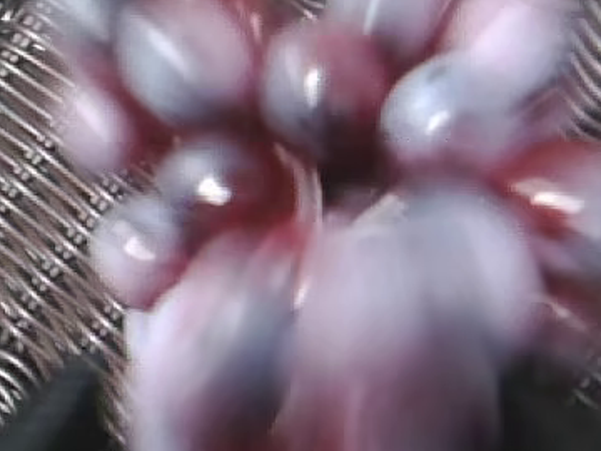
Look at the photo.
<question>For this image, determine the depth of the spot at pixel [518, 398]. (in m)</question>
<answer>about 0.113 m</answer>
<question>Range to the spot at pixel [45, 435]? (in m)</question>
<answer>about 0.108 m</answer>
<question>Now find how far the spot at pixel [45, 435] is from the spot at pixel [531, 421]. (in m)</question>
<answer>about 0.064 m</answer>
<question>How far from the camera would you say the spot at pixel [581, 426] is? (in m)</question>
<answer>about 0.097 m</answer>
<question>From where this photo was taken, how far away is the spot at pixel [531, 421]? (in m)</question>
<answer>about 0.107 m</answer>
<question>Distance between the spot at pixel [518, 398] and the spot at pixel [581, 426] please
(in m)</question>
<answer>about 0.016 m</answer>
